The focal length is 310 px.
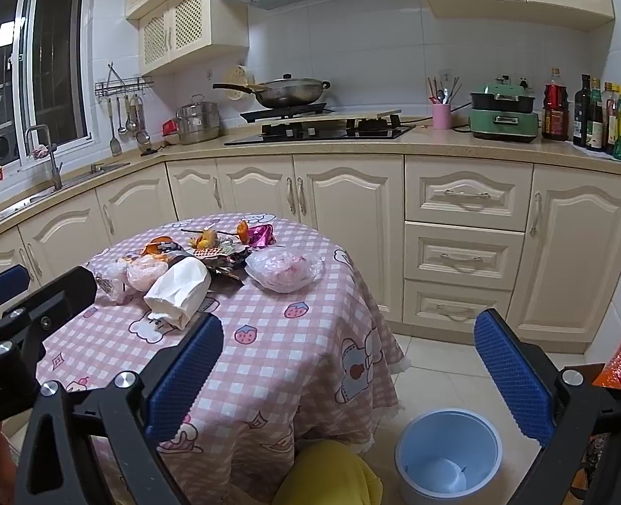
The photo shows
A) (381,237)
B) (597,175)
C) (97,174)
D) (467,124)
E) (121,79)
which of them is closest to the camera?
(597,175)

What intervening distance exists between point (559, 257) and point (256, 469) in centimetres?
99.9

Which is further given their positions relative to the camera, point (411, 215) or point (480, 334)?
point (411, 215)

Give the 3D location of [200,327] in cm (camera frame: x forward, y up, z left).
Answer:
(10.4, -2.7, 3.9)

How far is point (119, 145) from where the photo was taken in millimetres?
1673

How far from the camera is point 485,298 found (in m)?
0.963

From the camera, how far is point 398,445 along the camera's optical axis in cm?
57.8

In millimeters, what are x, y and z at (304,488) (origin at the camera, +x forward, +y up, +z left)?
(317, -303, 18)

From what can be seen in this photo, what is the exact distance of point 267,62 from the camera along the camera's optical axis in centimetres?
152.4

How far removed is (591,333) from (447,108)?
1.095m

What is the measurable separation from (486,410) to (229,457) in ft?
3.071

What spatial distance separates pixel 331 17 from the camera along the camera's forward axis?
4.092 feet

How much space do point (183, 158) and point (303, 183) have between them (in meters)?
0.678

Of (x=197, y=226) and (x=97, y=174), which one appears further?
(x=97, y=174)

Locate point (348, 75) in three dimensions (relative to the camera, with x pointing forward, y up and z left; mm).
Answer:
(1352, 870, -170)

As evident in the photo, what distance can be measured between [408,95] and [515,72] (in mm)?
524

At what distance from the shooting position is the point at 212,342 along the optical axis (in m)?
0.108

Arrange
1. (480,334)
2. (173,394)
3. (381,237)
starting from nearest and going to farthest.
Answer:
1. (173,394)
2. (480,334)
3. (381,237)

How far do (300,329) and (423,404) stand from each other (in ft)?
2.728

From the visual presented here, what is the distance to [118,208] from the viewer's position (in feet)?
4.130

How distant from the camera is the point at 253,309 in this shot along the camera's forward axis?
372 mm

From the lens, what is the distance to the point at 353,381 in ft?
1.176

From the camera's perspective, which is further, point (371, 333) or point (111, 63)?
point (111, 63)
